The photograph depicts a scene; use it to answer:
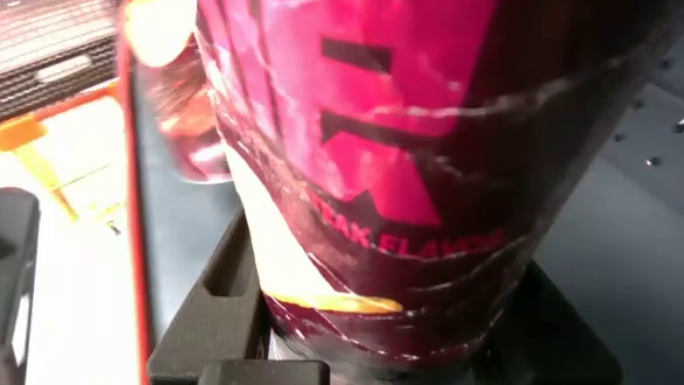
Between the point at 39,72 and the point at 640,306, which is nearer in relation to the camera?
the point at 640,306

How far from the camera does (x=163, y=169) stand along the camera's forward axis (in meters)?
0.28

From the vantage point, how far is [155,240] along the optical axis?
240 mm

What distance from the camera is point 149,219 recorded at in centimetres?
25.1

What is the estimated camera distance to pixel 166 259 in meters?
0.23

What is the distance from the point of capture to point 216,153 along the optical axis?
0.598 feet

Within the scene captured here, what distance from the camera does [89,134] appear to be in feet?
2.24

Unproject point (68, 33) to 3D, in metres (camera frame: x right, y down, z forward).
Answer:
(-0.416, -0.242, 0.565)

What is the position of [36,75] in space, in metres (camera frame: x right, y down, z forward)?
(-0.473, -0.182, 0.576)

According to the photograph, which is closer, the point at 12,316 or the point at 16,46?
the point at 12,316

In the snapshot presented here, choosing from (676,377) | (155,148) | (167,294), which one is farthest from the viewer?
(155,148)

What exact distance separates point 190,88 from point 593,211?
0.23 meters

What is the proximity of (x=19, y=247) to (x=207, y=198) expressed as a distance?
292mm

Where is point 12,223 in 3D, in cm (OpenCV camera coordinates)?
(-36.8, 3.5, 41.5)

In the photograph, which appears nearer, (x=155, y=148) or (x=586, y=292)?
(x=586, y=292)

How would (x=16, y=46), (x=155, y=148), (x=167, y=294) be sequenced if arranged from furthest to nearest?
(x=16, y=46), (x=155, y=148), (x=167, y=294)

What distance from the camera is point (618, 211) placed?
0.747 feet

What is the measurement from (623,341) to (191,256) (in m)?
0.23

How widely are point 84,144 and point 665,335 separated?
823 millimetres

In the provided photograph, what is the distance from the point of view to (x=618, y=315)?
190 millimetres

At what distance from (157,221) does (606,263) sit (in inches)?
10.64

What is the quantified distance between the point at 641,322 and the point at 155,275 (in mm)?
259

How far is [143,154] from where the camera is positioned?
29.5 centimetres
